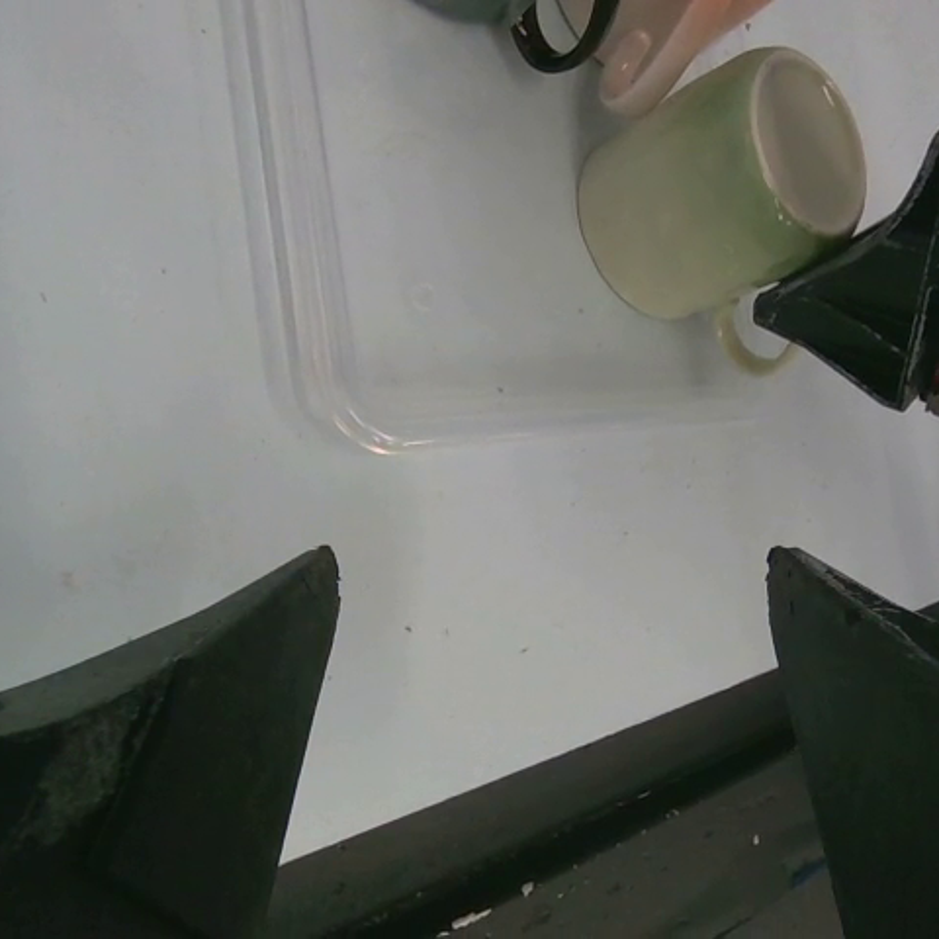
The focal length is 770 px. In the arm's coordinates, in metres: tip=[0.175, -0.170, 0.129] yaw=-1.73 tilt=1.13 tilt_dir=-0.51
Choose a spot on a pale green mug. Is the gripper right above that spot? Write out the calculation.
Pale green mug: pixel (707, 186)
Where the gripper would land: (326, 572)
Error right in the image ≈ 0.117 m
Error up in the image ≈ 0.142 m
Image right, in the arm's axes = (cos(yaw), sin(yaw)) = (cos(-1.73), sin(-1.73)) = (-0.159, -0.987)
Image up, in the arm's axes = (-sin(yaw), cos(yaw)) = (0.987, -0.159)
Move = error right × image right + error up × image up = 0.117 × (-0.159, -0.987) + 0.142 × (0.987, -0.159) = (0.122, -0.138) m
New position = tip + move = (0.175, -0.170) + (0.122, -0.138) = (0.297, -0.308) m
Distance to move = √(0.122² + (-0.138)²) = 0.184 m
Lined up (within 0.02 m)? 0.184 ≥ 0.02, so no
